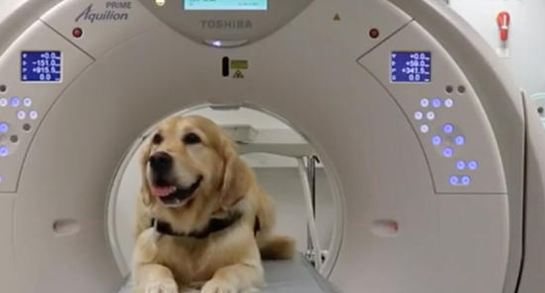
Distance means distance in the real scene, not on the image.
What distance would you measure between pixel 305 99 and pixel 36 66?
0.49m

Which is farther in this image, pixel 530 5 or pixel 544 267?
pixel 530 5

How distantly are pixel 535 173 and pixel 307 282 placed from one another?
0.52 meters

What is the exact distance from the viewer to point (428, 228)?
1.20 meters

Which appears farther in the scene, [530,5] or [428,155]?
[530,5]

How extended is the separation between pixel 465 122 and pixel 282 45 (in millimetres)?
354

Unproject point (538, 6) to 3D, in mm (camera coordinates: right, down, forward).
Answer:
(1443, -759, 3688)

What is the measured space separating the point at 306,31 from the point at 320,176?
2746 mm

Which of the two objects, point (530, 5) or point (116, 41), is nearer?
point (116, 41)

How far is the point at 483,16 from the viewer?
3.65 metres

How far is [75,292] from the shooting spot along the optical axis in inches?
47.6

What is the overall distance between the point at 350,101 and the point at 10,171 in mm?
621

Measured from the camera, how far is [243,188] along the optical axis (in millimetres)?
1550

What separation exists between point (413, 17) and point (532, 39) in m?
2.77

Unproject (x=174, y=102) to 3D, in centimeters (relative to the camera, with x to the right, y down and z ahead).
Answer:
(-19, -9, 129)

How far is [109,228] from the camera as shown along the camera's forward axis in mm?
1381

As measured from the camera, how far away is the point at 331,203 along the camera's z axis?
3.87 metres

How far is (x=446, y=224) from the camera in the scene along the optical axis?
118 centimetres

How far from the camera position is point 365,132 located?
48.8 inches

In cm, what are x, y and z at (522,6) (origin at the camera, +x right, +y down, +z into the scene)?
(135, -76, 368)

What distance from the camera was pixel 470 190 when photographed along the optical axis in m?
1.18
